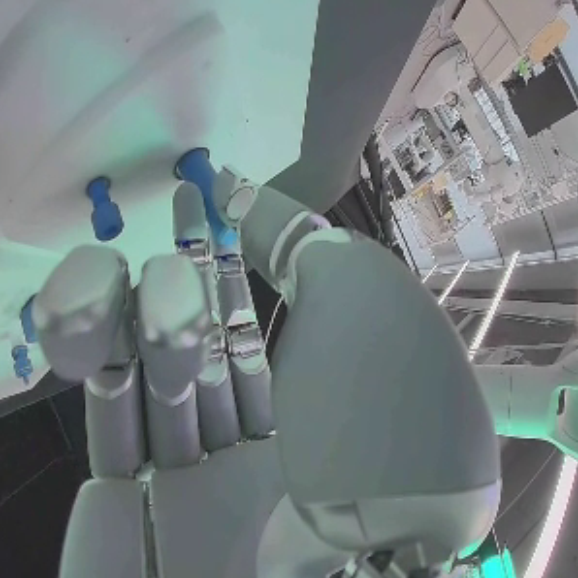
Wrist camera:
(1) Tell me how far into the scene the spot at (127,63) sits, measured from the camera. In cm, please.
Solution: 6.4 centimetres
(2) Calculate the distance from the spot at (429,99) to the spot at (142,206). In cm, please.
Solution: 273.9 centimetres
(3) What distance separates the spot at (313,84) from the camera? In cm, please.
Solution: 15.4 centimetres
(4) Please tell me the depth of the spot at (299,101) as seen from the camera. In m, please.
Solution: 0.163 metres
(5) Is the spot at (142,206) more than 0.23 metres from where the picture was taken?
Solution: No
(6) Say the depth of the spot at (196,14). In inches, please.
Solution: 2.7 inches
